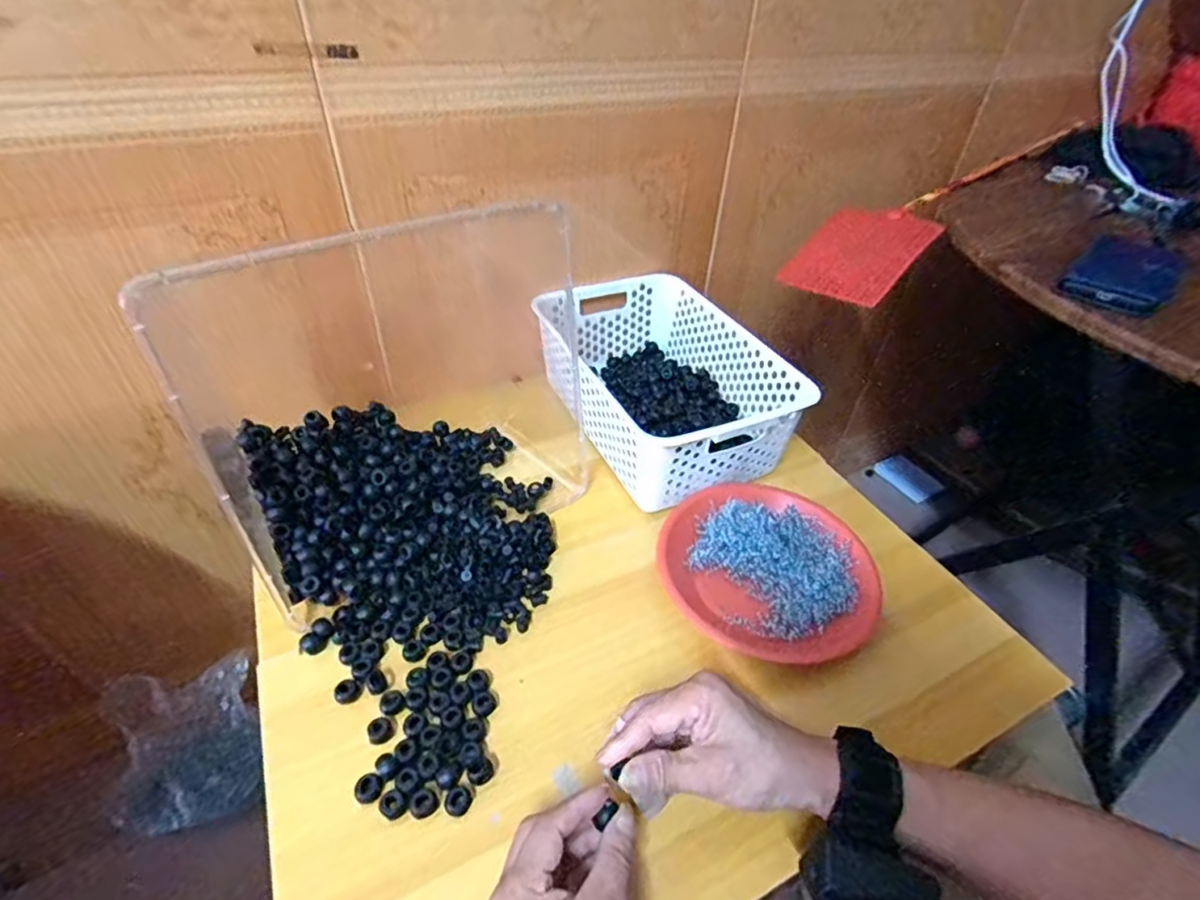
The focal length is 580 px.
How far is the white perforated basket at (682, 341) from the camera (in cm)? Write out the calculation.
Opposite edges: (607, 282), (755, 480)
Physical size ≈ 29.0 cm
Apparent size = sqrt((755 - 607)^2 + (480 - 282)^2) = 247 px
Distance from the camera = focal length * physical size / apparent size = 580 * 29.0 / 247 = 68.1 cm
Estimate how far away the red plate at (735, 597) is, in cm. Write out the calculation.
Opposite edges: (659, 574), (880, 574)
Physical size ≈ 20.4 cm
Apparent size = 880 - 659 = 221 px
Distance from the camera = focal length * physical size / apparent size = 580 * 20.4 / 221 = 53.5 cm
